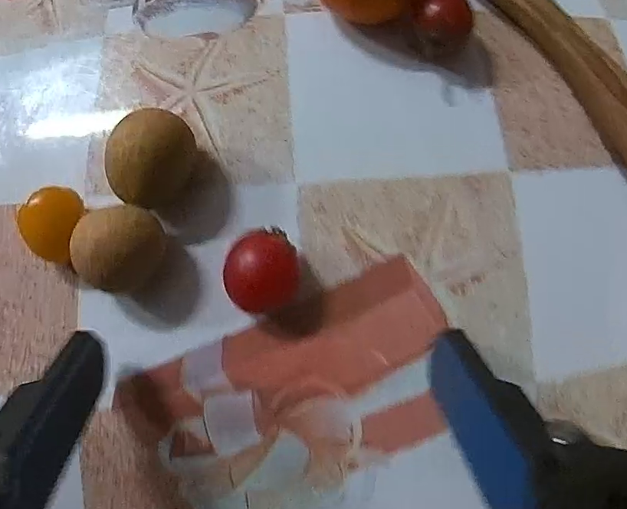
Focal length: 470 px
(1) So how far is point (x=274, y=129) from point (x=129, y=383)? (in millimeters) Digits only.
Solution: 86
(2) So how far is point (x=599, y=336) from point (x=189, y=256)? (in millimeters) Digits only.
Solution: 127
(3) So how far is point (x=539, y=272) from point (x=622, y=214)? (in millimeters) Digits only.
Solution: 40
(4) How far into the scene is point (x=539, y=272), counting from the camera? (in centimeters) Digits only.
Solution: 13.0
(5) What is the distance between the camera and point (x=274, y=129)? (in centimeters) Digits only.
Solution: 13.9
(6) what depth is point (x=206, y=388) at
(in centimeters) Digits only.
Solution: 12.4
